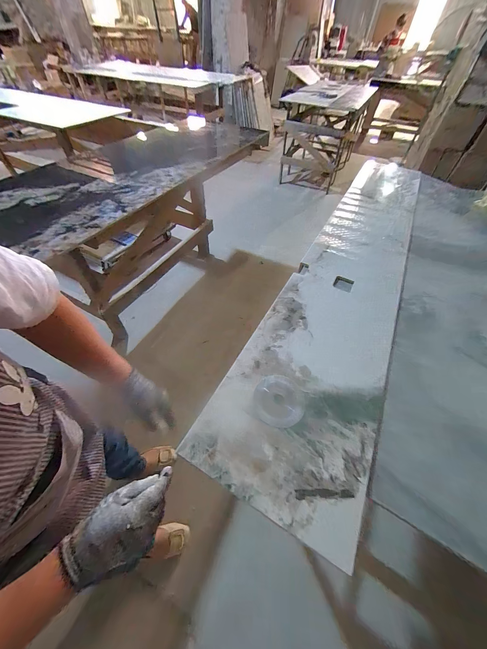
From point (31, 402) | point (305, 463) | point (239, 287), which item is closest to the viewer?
point (31, 402)

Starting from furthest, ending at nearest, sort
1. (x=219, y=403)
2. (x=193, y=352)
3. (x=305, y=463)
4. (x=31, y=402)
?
(x=193, y=352) > (x=219, y=403) > (x=305, y=463) > (x=31, y=402)

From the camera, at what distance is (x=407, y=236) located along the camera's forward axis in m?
0.80

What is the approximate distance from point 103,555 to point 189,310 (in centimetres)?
138.7

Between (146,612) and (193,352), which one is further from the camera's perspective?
(193,352)

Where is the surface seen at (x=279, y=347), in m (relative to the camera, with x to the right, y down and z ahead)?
(0.081, 0.051, 0.500)

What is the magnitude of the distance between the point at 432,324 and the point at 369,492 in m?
0.44

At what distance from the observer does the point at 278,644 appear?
2.400 feet

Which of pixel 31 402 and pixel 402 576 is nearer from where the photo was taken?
pixel 31 402

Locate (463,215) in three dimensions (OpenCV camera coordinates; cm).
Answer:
(94.8, -47.2, 97.3)

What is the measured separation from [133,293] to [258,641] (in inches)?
60.92

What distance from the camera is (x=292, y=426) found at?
0.40 m

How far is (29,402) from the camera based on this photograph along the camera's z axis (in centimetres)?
27.9

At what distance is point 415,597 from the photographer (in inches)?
30.44

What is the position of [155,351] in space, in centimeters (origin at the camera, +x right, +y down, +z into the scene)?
(-53.0, 16.4, 135.6)

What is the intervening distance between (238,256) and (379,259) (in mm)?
1422

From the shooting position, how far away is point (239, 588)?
2.780 ft

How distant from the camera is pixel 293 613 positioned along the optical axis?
784 mm

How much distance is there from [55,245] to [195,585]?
1.23 meters

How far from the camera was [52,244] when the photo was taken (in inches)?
23.78

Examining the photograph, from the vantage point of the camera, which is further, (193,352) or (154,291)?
(154,291)

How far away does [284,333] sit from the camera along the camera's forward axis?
0.52 metres

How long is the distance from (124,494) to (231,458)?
16.3cm
